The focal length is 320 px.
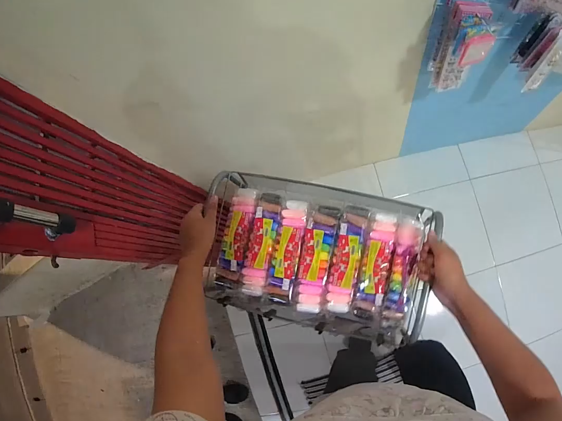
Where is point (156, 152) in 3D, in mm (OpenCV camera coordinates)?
(-351, -165, 839)

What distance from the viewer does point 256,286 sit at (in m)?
0.627

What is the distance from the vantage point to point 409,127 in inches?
40.56

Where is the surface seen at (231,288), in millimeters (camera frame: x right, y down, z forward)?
(-105, 157, 641)

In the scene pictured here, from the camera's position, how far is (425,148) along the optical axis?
126.2 centimetres

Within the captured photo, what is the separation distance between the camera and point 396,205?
1.895 feet

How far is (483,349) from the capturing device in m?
0.347

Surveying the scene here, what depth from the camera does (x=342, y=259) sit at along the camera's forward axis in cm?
58.8

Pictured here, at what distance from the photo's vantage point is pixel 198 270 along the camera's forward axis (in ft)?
1.639

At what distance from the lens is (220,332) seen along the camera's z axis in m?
1.385

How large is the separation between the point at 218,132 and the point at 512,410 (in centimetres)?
88.7

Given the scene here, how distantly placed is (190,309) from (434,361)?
616 millimetres

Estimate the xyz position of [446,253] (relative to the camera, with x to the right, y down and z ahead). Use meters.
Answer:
(0.262, 0.066, 0.457)

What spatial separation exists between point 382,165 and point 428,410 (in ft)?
3.900

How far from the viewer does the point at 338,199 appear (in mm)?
614

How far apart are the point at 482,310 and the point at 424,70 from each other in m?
0.610
